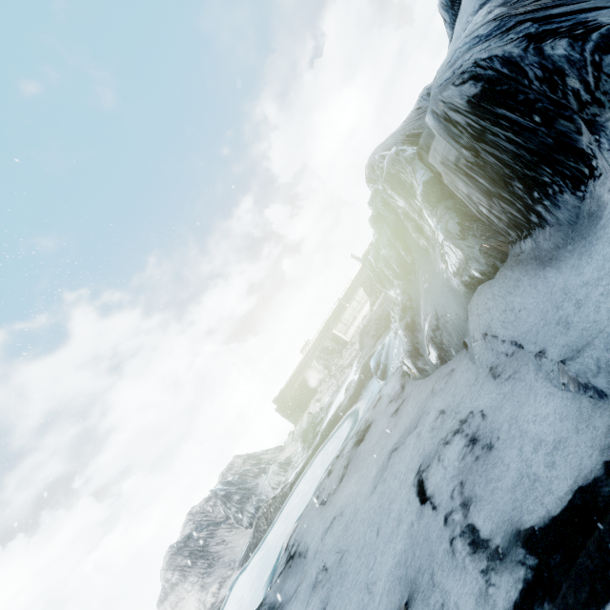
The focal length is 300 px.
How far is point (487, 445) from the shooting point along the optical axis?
3994 mm

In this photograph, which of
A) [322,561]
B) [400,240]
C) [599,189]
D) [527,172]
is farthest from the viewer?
[400,240]

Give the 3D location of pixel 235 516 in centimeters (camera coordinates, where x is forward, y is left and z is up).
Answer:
(2834, 642, -1962)

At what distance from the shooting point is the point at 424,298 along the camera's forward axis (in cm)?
806

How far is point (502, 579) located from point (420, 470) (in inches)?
112

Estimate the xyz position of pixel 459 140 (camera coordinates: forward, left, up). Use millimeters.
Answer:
(4785, -2430, 2579)

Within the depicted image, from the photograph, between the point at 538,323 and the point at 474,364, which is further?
the point at 474,364

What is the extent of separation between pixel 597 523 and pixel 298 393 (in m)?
41.9

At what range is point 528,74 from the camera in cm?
374

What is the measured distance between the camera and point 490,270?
5824mm

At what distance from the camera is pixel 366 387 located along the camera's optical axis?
15.8m

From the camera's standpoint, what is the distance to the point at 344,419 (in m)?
17.2

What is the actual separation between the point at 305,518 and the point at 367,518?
5.62m

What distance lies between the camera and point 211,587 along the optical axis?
20.7 m

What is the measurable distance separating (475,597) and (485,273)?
4.91 m

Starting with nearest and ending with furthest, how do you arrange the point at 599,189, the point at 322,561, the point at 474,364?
1. the point at 599,189
2. the point at 474,364
3. the point at 322,561

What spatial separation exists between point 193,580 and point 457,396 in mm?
27667

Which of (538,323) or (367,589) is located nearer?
(538,323)

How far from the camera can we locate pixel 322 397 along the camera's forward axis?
1446 inches

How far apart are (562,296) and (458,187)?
250cm

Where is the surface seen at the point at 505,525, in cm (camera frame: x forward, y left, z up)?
(294, -194, -213)

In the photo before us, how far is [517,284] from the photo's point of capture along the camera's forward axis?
518cm
